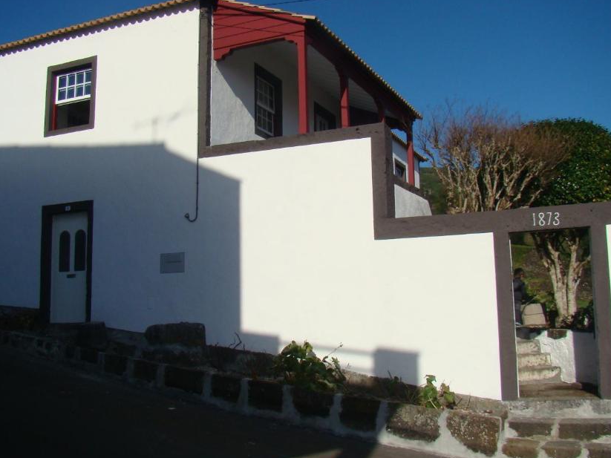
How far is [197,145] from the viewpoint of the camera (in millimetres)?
10726

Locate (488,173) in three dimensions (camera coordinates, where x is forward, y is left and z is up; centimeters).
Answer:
(1432, -395, 120)

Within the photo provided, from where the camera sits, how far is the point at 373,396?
8419 millimetres

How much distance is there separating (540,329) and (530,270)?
36.8ft

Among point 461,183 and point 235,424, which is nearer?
point 235,424

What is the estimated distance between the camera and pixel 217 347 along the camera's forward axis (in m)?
9.76

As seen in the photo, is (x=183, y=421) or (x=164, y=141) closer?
(x=183, y=421)

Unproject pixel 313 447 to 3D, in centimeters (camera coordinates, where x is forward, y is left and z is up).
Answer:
(687, -8, -225)

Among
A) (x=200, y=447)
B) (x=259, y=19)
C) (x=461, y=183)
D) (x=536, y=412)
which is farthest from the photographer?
(x=461, y=183)

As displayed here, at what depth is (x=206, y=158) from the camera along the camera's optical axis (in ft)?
34.6

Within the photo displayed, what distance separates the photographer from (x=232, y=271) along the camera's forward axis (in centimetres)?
1002

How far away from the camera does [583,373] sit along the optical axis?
8.84 m

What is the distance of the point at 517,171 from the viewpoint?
1363 centimetres

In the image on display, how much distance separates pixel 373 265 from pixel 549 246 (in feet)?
15.6

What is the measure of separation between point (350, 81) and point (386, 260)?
6.33 metres

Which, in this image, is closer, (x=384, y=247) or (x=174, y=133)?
(x=384, y=247)

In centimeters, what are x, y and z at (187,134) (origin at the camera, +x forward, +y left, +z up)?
(1089, 195, 156)

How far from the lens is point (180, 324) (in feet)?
32.7

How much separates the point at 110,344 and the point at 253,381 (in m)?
3.69

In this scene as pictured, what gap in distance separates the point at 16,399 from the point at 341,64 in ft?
26.7

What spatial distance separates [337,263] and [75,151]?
578 cm

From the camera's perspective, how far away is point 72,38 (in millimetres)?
12405

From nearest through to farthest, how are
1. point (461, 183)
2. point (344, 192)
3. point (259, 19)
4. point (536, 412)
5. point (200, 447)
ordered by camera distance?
point (200, 447)
point (536, 412)
point (344, 192)
point (259, 19)
point (461, 183)
